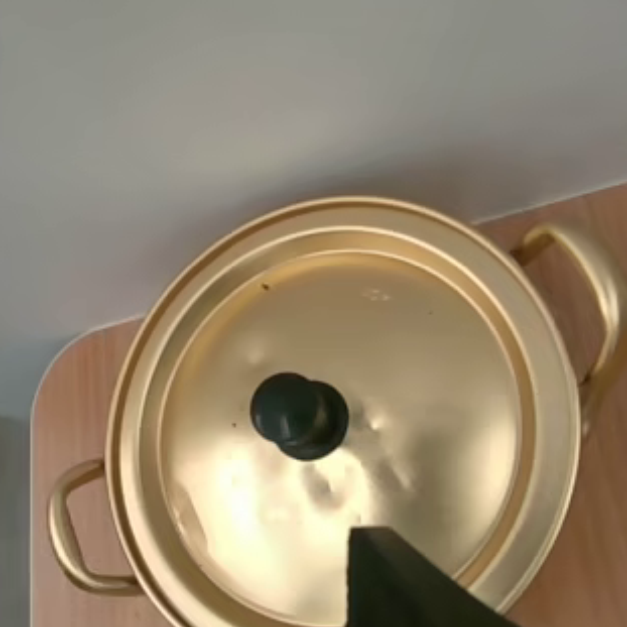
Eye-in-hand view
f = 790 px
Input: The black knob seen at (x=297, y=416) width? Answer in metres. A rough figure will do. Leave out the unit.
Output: 0.03
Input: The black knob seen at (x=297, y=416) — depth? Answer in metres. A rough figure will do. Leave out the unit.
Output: 0.25
